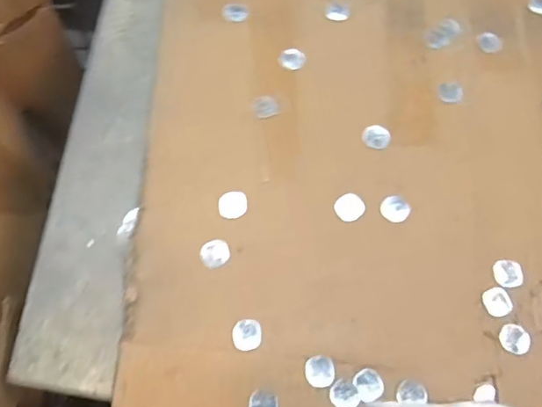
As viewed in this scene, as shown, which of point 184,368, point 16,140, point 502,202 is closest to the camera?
point 184,368

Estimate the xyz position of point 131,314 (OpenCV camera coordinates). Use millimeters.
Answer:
(-119, 94, 444)

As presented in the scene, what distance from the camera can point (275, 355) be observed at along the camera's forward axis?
448 millimetres

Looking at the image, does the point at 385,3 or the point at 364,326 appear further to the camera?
the point at 385,3

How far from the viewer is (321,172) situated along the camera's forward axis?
1.627 feet

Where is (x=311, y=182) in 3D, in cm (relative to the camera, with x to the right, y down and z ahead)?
(3.6, -2.0, 49.3)

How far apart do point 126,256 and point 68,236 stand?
2.29 inches

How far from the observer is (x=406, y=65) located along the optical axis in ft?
1.765

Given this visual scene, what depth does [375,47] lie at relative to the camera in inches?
21.30

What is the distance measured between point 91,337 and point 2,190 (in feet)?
0.869

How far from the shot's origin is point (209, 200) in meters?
0.475

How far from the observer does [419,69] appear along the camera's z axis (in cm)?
53.7

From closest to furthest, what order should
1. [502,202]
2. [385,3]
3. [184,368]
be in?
[184,368] < [502,202] < [385,3]

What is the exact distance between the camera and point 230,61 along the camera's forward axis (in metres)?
0.514

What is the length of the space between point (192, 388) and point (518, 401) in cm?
25.5

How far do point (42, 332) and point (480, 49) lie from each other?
491 mm

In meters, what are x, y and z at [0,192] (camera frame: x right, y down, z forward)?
(-0.322, -0.013, 0.593)

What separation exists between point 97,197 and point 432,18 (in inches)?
15.23

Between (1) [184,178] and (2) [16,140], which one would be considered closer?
(1) [184,178]

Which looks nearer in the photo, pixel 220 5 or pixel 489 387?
pixel 489 387

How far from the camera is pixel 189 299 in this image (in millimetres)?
452

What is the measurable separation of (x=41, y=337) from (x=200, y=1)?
1.197 ft

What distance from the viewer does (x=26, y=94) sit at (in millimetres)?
733
